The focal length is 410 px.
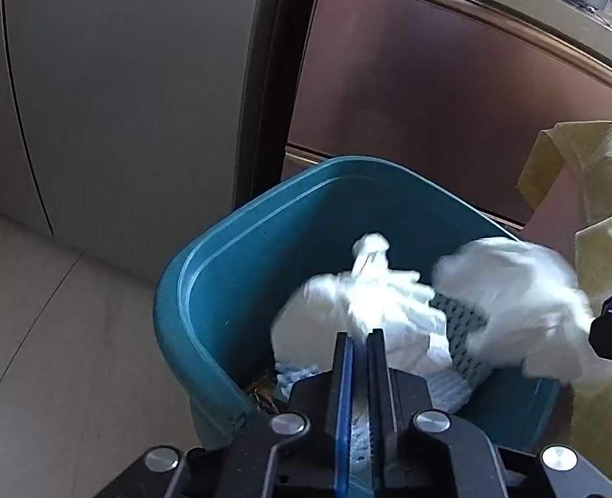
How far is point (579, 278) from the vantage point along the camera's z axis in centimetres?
20.0

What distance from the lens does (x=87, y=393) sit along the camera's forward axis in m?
0.744

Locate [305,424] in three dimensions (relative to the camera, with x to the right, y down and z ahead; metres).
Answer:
(-0.001, 0.037, 0.081)

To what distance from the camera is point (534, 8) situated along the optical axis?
39.4 cm

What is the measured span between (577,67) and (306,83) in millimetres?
398

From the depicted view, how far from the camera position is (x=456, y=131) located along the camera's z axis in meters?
0.562

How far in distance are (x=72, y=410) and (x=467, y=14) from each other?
3.248 feet

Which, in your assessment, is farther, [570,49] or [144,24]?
[144,24]

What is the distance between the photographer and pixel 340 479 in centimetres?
7.1

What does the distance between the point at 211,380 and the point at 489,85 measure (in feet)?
1.733

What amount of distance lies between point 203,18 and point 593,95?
21.41 inches

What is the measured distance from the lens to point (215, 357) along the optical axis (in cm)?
26.6

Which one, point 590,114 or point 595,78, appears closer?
point 595,78

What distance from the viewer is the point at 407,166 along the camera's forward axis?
63.0 cm

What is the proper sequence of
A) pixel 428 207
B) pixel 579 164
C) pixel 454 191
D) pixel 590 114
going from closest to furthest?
pixel 428 207, pixel 579 164, pixel 590 114, pixel 454 191

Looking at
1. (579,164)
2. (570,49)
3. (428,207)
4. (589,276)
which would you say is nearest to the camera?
(589,276)

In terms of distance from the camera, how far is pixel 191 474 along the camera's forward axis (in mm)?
73

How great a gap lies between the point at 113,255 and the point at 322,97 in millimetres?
610

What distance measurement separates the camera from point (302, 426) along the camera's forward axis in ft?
0.263

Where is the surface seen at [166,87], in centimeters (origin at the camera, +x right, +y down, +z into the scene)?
(-20.8, -22.9, 53.6)

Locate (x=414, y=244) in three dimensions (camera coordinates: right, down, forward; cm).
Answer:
(7.7, -0.3, 28.6)

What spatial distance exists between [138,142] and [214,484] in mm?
647

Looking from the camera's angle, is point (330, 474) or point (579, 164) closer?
point (330, 474)
